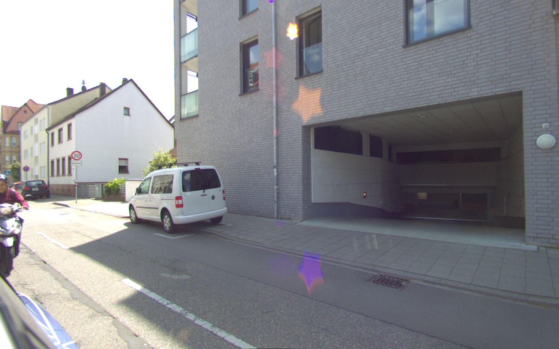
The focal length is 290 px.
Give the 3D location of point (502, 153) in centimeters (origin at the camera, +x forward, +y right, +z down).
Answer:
(1685, 1318, -113)

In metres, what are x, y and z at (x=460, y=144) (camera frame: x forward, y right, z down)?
(17.51, 11.18, -1.68)

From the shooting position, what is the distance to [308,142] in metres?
9.46

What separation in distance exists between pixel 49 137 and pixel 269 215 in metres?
33.0

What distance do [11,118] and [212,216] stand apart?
76639 millimetres

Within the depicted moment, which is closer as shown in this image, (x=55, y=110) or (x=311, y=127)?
(x=311, y=127)

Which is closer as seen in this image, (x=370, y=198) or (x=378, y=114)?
(x=378, y=114)

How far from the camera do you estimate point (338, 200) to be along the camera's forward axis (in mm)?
10843

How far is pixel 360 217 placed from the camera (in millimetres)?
11620

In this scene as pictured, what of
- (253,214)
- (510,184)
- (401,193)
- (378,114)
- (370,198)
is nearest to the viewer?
(378,114)

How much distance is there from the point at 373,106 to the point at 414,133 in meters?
7.34

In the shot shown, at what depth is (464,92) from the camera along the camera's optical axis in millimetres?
6383

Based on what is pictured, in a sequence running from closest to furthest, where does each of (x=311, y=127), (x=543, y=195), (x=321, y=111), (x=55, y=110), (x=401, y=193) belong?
(x=543, y=195), (x=321, y=111), (x=311, y=127), (x=401, y=193), (x=55, y=110)

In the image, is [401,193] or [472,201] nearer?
[401,193]

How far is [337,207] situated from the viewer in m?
10.9

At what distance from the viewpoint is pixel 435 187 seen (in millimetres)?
21714

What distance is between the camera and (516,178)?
13.2 metres

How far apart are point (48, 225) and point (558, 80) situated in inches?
551

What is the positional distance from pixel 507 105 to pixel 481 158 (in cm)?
1231

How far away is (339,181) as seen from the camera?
10.9m

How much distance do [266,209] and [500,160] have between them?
15.8 metres

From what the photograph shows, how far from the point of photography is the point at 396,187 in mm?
19229

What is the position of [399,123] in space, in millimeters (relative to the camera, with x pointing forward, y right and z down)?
(11189, 4772, -1890)
